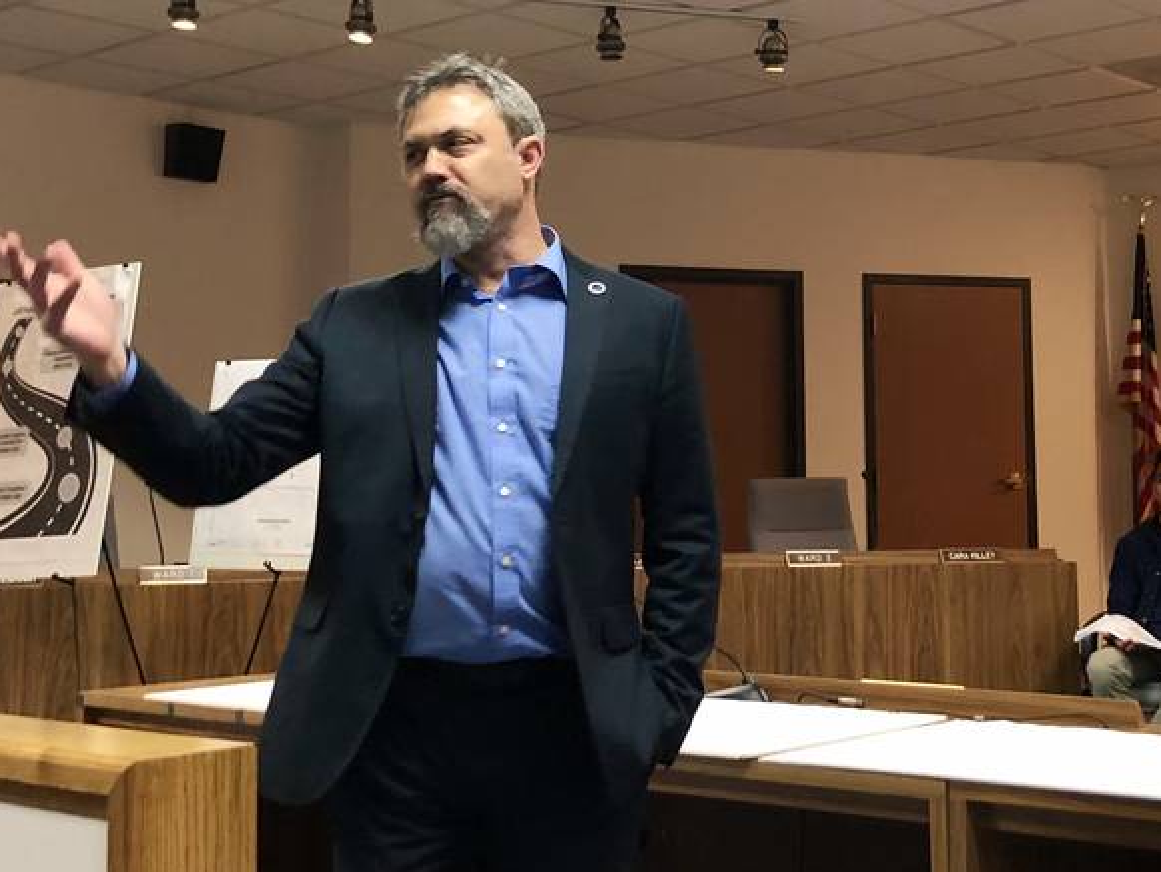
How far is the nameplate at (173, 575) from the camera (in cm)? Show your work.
Edges: (137, 575), (209, 573)
Physical size ~ 15.9 cm
Apparent size = sqrt((209 - 137)**2 + (575 - 573)**2) = 72 px
Focal length ~ 1670 px
Depth = focal length * physical size / apparent size = 1670 * 15.9 / 72 = 368.8 cm
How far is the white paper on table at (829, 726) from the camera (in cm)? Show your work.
Edges: (699, 705), (945, 720)
Physical size ~ 35.3 cm
Apparent size = sqrt((945 - 699)**2 + (720 - 705)**2) = 246 px
Depth = focal length * physical size / apparent size = 1670 * 35.3 / 246 = 239.6 cm
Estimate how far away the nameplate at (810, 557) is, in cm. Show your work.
Edges: (784, 558), (842, 558)
Physical size ~ 17.5 cm
Apparent size = 842 - 784 = 58 px
Depth = focal length * physical size / apparent size = 1670 * 17.5 / 58 = 503.9 cm
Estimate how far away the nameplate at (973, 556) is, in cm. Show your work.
Edges: (938, 555), (1000, 554)
Physical size ~ 19.4 cm
Apparent size = sqrt((1000 - 938)**2 + (555 - 554)**2) = 62 px
Depth = focal length * physical size / apparent size = 1670 * 19.4 / 62 = 522.5 cm
